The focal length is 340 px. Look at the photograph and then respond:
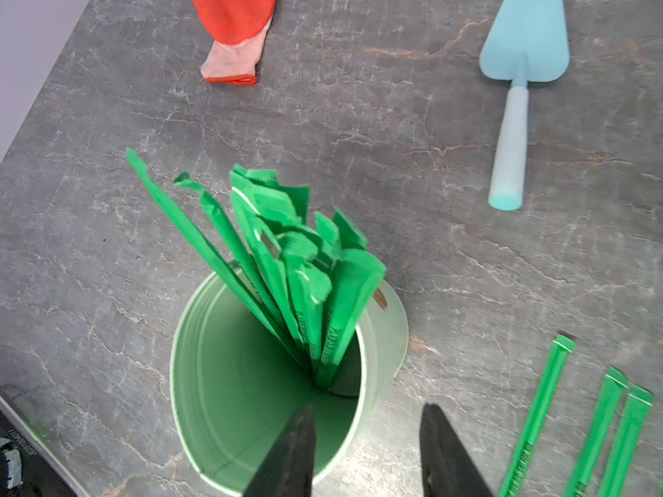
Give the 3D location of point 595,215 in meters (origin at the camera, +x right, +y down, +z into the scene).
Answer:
(0.217, -0.025, 0.257)

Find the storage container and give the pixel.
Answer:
[234,385]

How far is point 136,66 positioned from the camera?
1.439 feet

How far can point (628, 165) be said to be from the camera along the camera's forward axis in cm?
25.3

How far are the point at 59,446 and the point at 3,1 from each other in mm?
497

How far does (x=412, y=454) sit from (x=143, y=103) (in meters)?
0.46

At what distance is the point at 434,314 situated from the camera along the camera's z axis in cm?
29.0

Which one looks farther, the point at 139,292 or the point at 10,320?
the point at 10,320

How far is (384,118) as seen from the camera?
326mm

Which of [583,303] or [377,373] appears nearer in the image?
[377,373]

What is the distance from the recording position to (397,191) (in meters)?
0.31

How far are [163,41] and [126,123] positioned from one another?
0.344ft

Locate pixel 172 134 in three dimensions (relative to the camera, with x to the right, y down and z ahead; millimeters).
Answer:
(-181, -124, 406)

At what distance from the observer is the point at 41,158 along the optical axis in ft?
1.54

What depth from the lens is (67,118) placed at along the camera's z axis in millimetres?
466

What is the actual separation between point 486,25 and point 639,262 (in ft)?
0.77

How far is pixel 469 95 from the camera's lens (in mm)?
301

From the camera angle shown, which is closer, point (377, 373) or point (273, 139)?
point (377, 373)
